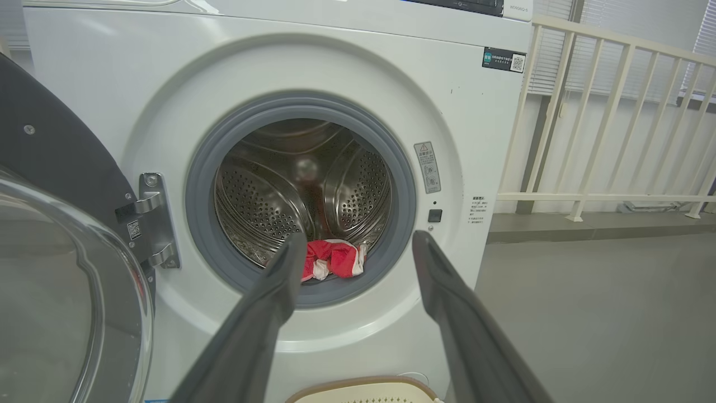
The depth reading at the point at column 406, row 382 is 50 centimetres.
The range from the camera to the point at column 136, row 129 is 30 centimetres.
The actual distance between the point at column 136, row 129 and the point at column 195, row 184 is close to 9 centimetres.
